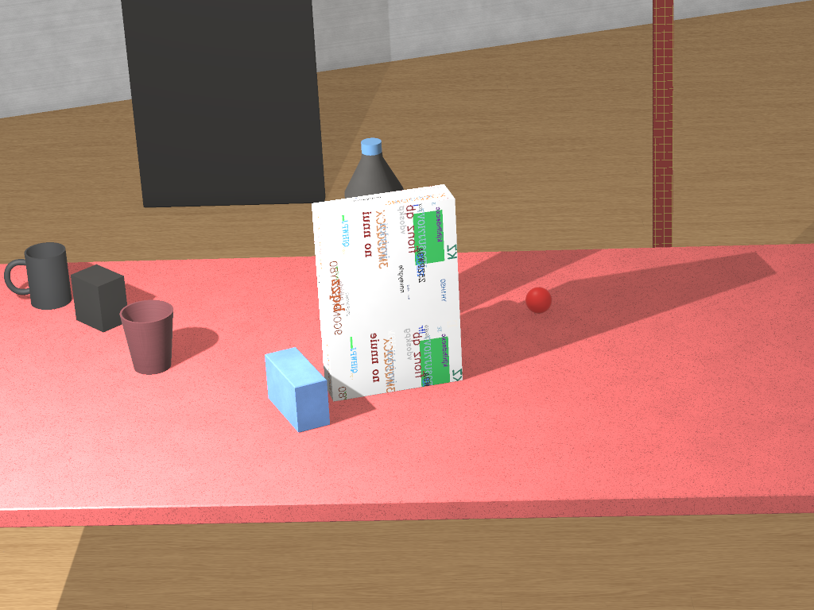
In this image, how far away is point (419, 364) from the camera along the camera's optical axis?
3148 millimetres

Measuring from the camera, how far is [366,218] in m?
3.030

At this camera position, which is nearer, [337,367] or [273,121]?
[337,367]

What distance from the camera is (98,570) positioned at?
4229 millimetres

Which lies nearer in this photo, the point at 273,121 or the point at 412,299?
the point at 412,299

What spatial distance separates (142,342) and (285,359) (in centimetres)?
24.3

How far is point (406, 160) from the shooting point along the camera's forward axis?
607.5 centimetres

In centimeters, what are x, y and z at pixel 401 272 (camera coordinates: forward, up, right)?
(307.9, 4.7, -0.7)

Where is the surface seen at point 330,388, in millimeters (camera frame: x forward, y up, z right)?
(3145, -121, -111)

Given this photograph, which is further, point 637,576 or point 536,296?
point 637,576

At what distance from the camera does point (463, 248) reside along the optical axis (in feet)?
18.113

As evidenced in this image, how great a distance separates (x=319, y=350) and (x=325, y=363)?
0.138 metres

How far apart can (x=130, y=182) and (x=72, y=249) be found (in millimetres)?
452

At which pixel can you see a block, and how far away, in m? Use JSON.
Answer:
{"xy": [98, 297], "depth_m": 3.354}

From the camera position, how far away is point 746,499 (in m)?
2.851

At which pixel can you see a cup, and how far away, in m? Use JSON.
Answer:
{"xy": [149, 335], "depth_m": 3.205}

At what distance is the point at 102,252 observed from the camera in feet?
18.399

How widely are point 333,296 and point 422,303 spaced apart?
13.2cm

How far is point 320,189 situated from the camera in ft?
19.062
